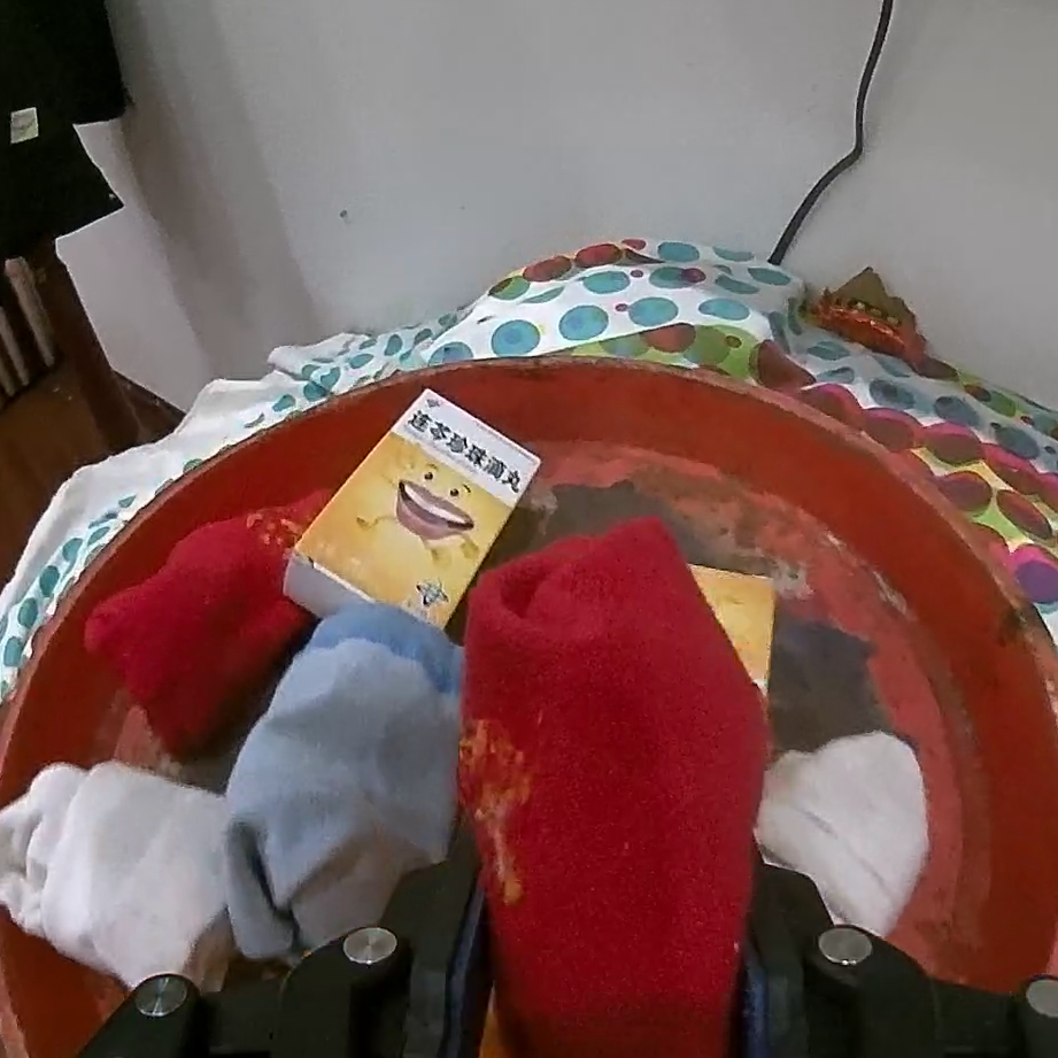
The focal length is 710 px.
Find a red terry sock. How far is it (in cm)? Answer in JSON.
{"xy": [615, 720], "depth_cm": 8.0}
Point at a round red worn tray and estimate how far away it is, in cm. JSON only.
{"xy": [908, 632], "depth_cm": 22.1}
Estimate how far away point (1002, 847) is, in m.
0.163
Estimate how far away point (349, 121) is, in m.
0.470
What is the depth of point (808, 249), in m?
0.349
